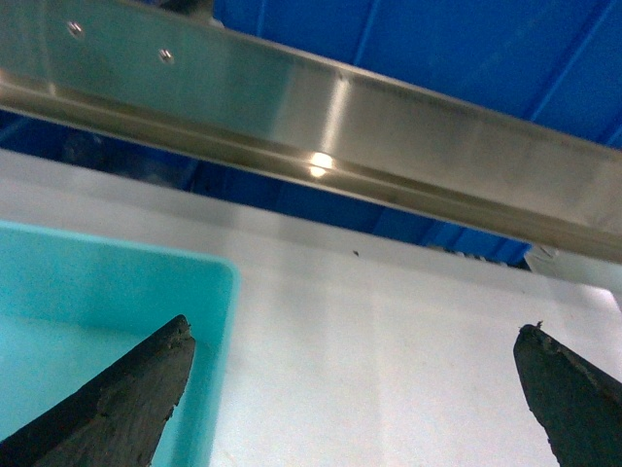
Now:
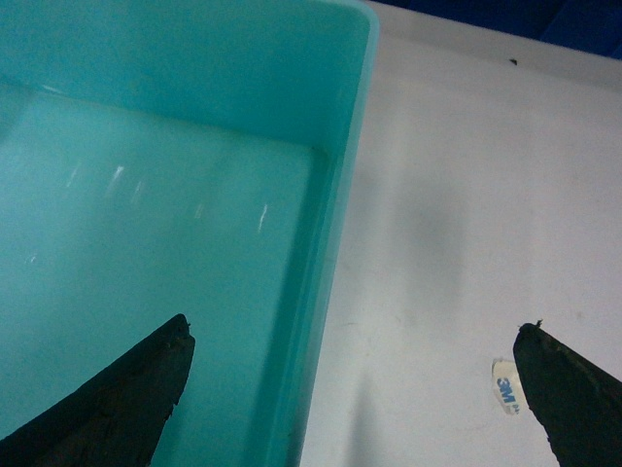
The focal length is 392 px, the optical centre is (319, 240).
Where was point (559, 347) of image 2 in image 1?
on the gripper
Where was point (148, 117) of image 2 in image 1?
[36, 325]
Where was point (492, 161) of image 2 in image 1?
[345, 338]
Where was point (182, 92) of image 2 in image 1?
[74, 307]
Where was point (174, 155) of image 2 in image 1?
[61, 362]
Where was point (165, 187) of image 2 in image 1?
[49, 397]
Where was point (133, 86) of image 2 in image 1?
[25, 302]
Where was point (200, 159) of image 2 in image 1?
[88, 363]
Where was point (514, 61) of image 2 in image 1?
[356, 253]
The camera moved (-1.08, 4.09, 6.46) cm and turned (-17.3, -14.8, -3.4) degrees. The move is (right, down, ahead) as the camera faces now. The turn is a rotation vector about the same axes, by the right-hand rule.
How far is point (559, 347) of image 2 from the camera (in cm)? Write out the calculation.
Same point in image 1: it moves with the camera, so can't triangulate
Depth by eye ≈ 8.8 cm
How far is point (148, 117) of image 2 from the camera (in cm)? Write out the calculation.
Same point in image 1: (36, 325)
Lens distortion: small
With the camera's turn undone = (36, 325) rotated by (17.3, 14.8, 3.4) degrees = (170, 190)
Shift in y = 190 − 117 = 73 px
Pixels from centre = 190 − 240 = -50 px
Depth = (focal length × move down − pixels from centre × move ahead) ÷ shift = (392 × 4.09 − (-50) × 6.46) ÷ 73 = (1603.28 − (-323)) ÷ 73 = 1926.28 ÷ 73 = 26.4 cm
